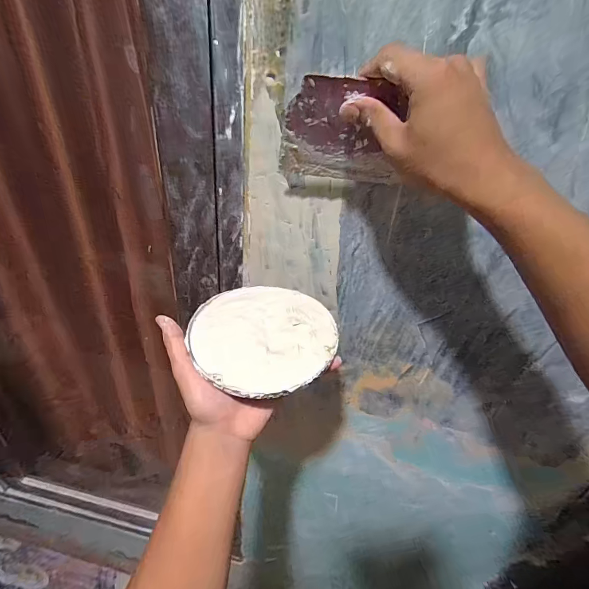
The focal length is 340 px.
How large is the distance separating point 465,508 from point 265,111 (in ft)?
2.48

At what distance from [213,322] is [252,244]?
5.10 inches

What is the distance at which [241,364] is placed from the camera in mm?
322

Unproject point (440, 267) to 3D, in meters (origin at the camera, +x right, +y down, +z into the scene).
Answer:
(0.174, -0.032, 0.410)

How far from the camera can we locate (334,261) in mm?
431

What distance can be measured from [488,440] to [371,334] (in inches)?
10.50

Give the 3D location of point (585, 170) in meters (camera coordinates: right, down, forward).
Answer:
(0.275, -0.118, 0.323)

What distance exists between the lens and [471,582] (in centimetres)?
79.3

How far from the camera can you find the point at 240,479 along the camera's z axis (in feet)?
1.03

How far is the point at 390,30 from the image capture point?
0.30 m

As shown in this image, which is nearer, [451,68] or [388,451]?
[451,68]

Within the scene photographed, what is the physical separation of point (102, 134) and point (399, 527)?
1015mm

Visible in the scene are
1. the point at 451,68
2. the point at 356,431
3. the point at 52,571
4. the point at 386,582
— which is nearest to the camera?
the point at 451,68

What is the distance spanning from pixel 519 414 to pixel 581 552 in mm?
317

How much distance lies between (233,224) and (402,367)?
312mm

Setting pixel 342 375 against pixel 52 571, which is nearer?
pixel 342 375

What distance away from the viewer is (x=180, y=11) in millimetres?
331

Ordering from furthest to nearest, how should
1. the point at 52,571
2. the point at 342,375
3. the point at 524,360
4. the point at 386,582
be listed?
1. the point at 52,571
2. the point at 386,582
3. the point at 342,375
4. the point at 524,360

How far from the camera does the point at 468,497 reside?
62.6cm

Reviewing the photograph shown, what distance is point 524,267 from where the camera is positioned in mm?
249

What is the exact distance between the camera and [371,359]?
502 mm

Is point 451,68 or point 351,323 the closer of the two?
point 451,68

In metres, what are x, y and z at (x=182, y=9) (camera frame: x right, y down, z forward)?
(-0.107, -0.274, 0.329)
